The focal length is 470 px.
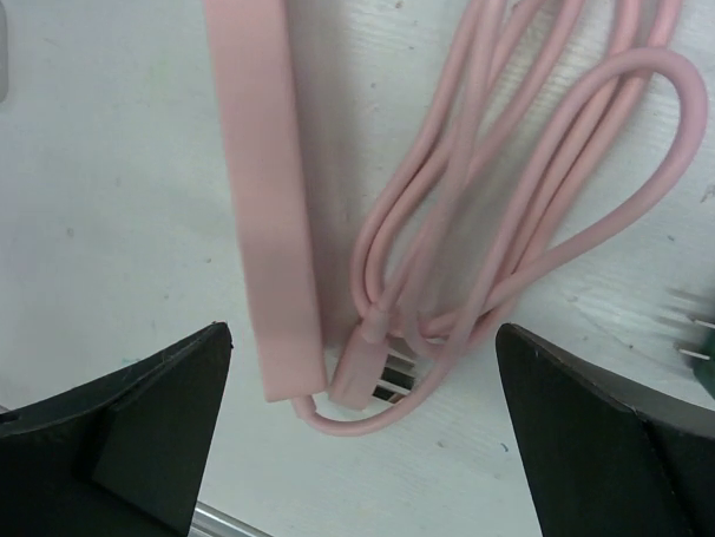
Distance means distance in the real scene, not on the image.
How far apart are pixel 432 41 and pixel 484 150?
0.047 metres

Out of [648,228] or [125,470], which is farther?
[648,228]

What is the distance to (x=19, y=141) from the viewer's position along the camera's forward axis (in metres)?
0.251

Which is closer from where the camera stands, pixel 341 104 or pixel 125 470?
pixel 125 470

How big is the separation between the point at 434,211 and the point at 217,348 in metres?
0.108

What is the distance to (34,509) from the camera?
0.213 feet

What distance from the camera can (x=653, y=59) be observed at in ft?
0.536

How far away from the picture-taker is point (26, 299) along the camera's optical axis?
0.928ft

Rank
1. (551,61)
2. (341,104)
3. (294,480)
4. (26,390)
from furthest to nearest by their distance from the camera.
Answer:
(26,390) > (294,480) > (341,104) > (551,61)

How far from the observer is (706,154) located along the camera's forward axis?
0.554ft

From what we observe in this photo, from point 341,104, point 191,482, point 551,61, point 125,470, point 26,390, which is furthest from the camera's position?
point 26,390

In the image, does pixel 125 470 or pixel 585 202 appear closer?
pixel 125 470

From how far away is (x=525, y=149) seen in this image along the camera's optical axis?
0.186 meters

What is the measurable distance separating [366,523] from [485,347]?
13.2cm

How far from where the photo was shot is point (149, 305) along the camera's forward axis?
0.258 meters

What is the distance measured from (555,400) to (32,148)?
279mm

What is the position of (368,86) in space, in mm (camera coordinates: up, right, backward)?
(76, 5, -195)

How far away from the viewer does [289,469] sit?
266mm

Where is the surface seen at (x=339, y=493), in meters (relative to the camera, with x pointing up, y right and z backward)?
(-0.129, -0.010, -0.261)

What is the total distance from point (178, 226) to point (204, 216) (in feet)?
0.055

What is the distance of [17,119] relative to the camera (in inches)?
9.73

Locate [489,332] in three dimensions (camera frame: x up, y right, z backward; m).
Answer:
(-0.029, 0.060, -0.209)

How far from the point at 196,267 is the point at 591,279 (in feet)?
0.621
